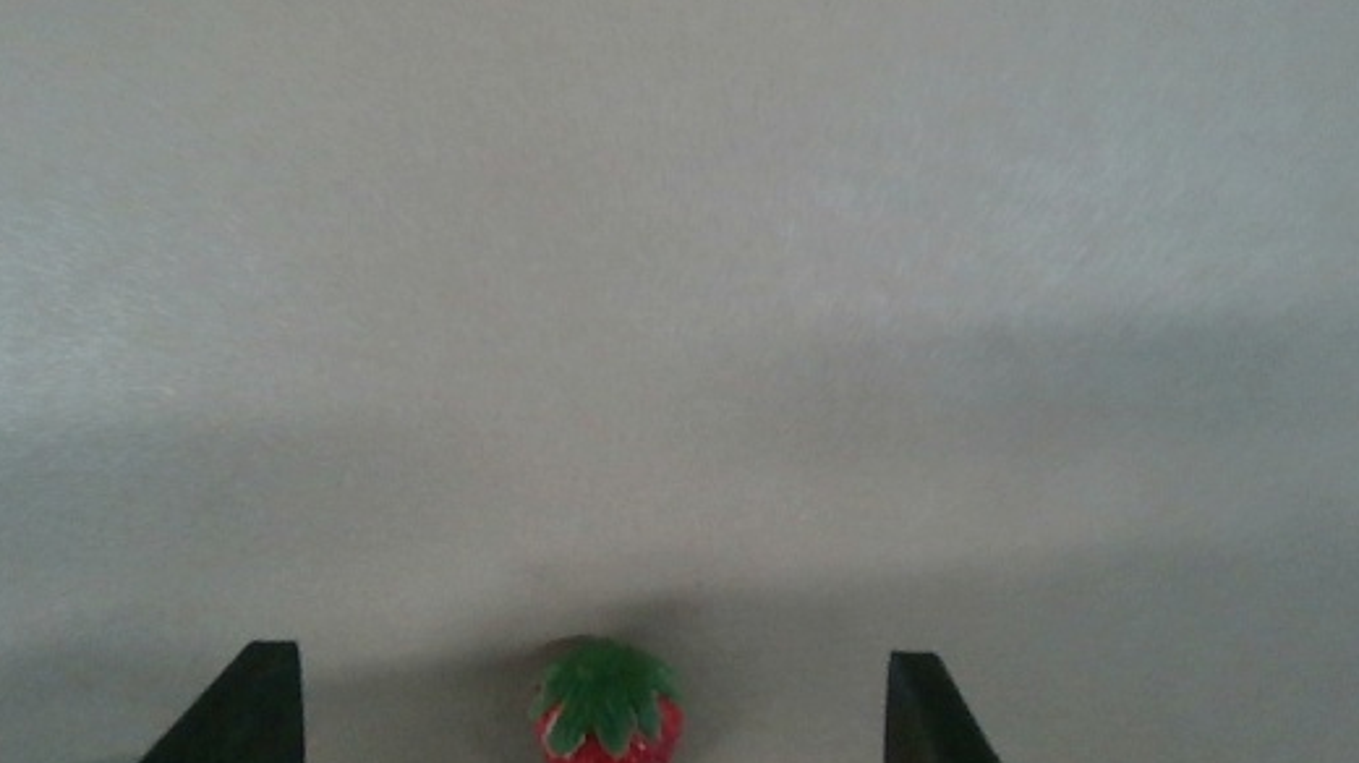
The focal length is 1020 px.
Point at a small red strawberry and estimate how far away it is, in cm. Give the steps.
Pixel: (607, 714)
Endpoints: (540, 695), (675, 745)
Span in the image = √((675 − 540)² + (745 − 695)²) = 144 px
Physical span ≈ 2.9 cm
Distance from the camera = focal length × physical span / span in the image = 1020 × 2.9 / 144 = 20.5 cm
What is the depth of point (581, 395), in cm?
22.3
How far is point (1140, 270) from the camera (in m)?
0.234
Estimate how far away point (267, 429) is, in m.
0.217
